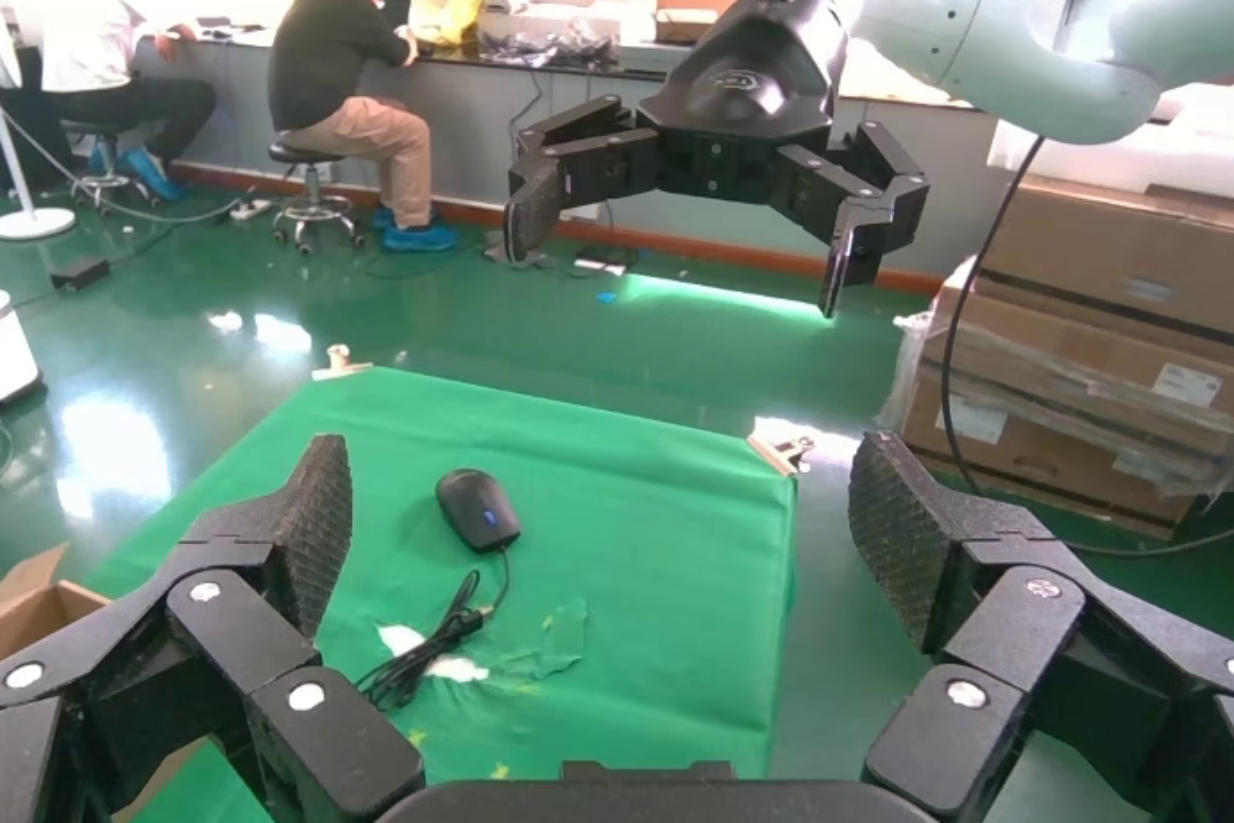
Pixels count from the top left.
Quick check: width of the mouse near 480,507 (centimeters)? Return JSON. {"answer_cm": 5.7}
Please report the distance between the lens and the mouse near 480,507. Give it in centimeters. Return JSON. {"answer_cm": 70.6}
